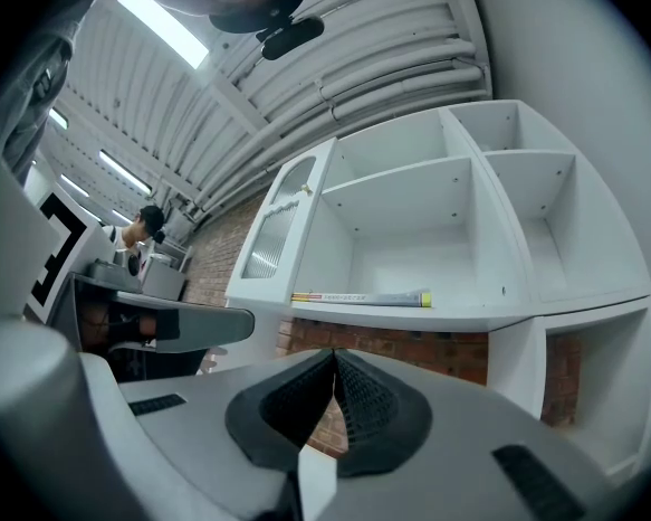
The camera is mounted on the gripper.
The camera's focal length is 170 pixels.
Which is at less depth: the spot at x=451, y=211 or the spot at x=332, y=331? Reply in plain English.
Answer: In this photo, of the spot at x=451, y=211 and the spot at x=332, y=331, the one closer to the camera is the spot at x=451, y=211.
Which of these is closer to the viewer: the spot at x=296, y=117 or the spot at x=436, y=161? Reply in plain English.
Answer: Of the spot at x=296, y=117 and the spot at x=436, y=161, the shallower in depth is the spot at x=436, y=161.
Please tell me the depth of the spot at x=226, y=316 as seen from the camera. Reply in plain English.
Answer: From where the picture was taken, the spot at x=226, y=316 is about 10.6 centimetres away.
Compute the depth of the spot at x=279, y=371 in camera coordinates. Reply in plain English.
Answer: From where the picture was taken, the spot at x=279, y=371 is about 7.2 centimetres away.
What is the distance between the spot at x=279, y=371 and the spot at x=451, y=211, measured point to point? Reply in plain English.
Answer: Straight-line distance, the spot at x=279, y=371 to the spot at x=451, y=211: 53.5 centimetres.
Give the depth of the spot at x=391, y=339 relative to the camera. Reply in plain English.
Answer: Relative to the camera, the spot at x=391, y=339 sits at a depth of 47.3 centimetres.
